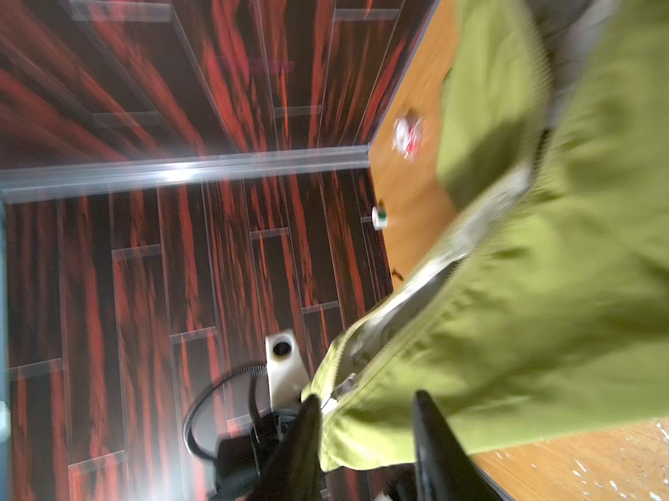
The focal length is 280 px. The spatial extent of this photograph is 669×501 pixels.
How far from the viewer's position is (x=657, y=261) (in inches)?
5.50

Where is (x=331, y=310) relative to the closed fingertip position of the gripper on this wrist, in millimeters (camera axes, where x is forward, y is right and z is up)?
(754, -11, -119)

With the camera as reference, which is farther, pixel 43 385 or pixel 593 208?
pixel 43 385

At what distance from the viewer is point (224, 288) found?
2.691 feet

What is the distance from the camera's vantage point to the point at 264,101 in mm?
610

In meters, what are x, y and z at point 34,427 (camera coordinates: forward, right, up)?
(0.730, -0.682, -0.379)

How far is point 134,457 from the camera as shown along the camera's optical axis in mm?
742

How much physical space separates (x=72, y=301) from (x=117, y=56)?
0.59m

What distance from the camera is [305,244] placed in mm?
866

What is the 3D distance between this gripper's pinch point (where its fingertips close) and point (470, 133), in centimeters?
29.2

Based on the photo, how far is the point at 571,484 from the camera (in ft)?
0.95

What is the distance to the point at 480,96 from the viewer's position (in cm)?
26.8

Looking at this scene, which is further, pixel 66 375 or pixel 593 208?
pixel 66 375

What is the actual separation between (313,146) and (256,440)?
72.7cm

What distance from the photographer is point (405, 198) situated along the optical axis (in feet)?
2.06

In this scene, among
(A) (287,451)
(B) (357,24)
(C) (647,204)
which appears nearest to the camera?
(A) (287,451)

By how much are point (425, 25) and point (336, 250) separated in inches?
22.43

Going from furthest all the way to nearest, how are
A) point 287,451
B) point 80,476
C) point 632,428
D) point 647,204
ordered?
point 80,476, point 632,428, point 647,204, point 287,451

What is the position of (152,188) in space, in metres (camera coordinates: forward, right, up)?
(0.836, -0.497, 0.163)

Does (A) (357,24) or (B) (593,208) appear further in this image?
(A) (357,24)

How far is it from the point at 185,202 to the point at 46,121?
0.29 m

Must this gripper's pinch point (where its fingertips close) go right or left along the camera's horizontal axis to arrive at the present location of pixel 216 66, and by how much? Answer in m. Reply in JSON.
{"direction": "left", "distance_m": 0.208}

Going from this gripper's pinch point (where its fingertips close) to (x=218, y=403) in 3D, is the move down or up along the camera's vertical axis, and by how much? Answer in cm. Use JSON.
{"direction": "down", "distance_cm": 32.6}

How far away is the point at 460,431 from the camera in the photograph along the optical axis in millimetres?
186

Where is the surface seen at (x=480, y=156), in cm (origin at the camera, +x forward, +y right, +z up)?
(28.4, 15.7, 9.4)

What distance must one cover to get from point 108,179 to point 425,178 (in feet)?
2.70

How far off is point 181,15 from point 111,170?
54.7 cm
